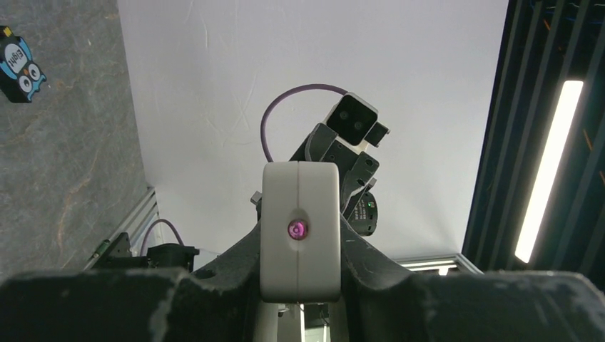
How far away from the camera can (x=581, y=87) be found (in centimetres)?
187.6

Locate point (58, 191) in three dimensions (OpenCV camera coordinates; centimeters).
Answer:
(-33.8, 2.6, 41.5)

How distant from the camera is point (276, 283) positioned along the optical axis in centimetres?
7.2

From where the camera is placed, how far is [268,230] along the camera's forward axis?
0.237ft

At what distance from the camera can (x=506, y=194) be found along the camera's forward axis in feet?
8.291

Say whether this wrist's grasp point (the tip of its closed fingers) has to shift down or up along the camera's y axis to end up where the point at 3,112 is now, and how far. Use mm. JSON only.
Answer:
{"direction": "up", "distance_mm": 83}

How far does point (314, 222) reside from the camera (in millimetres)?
74

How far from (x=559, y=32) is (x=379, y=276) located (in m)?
2.757

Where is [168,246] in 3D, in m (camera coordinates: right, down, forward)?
(-0.233, 0.126, 0.515)

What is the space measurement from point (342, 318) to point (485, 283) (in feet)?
0.197

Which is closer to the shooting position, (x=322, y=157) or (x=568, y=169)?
(x=322, y=157)

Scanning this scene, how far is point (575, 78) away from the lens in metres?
1.990

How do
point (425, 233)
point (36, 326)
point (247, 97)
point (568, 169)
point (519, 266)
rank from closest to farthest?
point (36, 326) → point (247, 97) → point (425, 233) → point (568, 169) → point (519, 266)

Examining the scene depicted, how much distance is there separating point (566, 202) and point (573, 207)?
0.486 feet

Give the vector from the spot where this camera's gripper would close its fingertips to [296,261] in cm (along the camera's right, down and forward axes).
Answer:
(-0.1, 0.2, -7.8)

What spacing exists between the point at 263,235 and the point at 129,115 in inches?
27.98

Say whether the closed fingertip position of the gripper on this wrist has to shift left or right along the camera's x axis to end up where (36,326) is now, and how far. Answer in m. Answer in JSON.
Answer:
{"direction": "left", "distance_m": 0.025}

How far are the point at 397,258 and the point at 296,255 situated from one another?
987 mm

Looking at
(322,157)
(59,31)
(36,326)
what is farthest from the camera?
(59,31)

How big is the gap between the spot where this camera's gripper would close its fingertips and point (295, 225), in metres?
0.077

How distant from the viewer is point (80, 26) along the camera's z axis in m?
0.483

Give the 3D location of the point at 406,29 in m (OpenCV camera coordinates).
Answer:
(0.240, -0.347, 0.745)

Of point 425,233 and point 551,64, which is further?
point 551,64

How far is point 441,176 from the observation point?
0.894m

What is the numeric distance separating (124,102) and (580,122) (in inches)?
96.28

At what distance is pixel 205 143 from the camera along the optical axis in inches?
30.26
